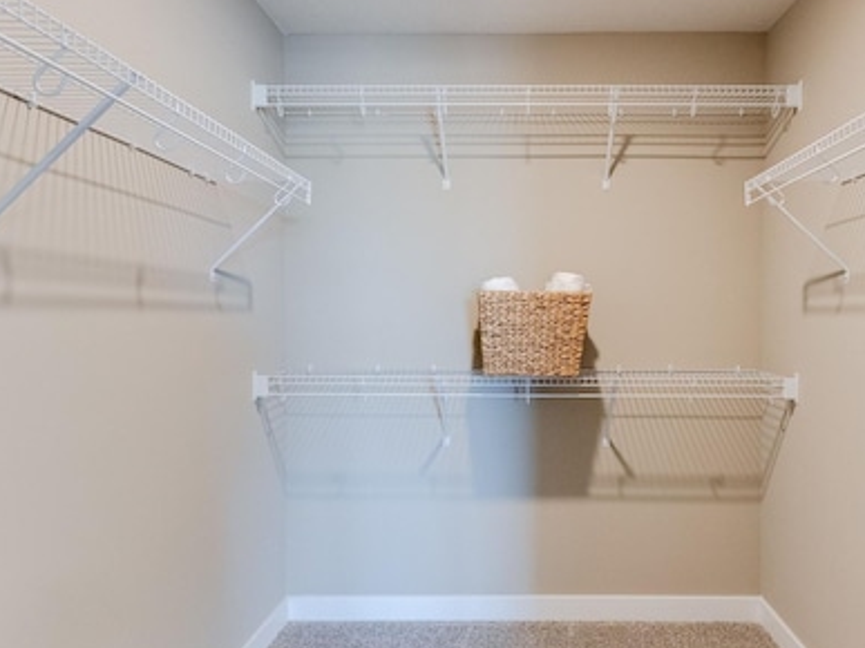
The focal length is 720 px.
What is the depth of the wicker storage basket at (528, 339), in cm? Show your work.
Edges: (478, 331), (588, 331)
Physical size ≈ 34.1 cm
Apparent size = 588 - 478 = 110 px
Depth = focal length · physical size / apparent size = 720 · 34.1 / 110 = 223.2 cm
